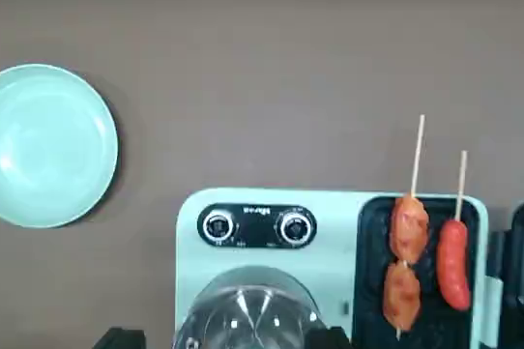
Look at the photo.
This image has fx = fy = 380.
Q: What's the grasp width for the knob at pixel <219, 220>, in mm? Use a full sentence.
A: The real width of the knob at pixel <219, 220> is roughly 35 mm.
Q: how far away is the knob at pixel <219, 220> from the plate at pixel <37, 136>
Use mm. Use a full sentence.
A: A straight line from the plate at pixel <37, 136> to the knob at pixel <219, 220> would be 270 mm long.
